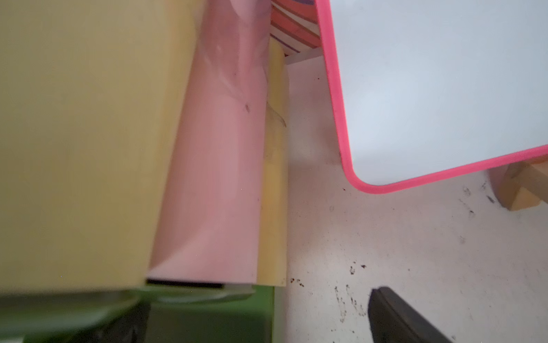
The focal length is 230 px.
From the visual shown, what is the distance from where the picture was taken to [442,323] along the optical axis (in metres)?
0.163

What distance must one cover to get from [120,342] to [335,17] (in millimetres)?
140

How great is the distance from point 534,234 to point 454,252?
1.99 inches

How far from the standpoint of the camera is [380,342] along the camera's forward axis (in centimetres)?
9.0

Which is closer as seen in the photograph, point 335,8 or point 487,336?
point 335,8

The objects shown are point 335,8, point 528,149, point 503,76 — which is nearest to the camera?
point 335,8

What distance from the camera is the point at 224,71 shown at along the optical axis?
9.7 centimetres

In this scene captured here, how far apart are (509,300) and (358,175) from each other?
0.126m

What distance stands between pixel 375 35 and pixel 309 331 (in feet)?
0.603

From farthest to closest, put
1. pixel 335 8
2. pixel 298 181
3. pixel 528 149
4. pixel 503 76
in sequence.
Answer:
1. pixel 298 181
2. pixel 528 149
3. pixel 503 76
4. pixel 335 8

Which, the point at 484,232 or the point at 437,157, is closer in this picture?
the point at 437,157

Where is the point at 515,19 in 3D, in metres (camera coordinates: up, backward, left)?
(0.062, -0.106, -0.105)

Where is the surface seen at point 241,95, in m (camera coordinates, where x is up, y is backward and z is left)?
(0.033, -0.107, 0.015)

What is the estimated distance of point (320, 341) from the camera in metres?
0.174

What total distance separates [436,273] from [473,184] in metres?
0.072

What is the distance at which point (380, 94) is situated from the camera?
11.9 cm

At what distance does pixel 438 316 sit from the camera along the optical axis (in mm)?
165

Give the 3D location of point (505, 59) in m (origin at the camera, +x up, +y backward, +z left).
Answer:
(0.049, -0.115, -0.109)

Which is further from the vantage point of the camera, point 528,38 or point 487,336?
point 487,336

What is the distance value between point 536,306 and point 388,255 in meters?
0.083

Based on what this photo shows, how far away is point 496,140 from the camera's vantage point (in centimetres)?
13.7

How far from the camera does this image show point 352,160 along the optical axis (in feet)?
0.456

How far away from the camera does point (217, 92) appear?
0.091m
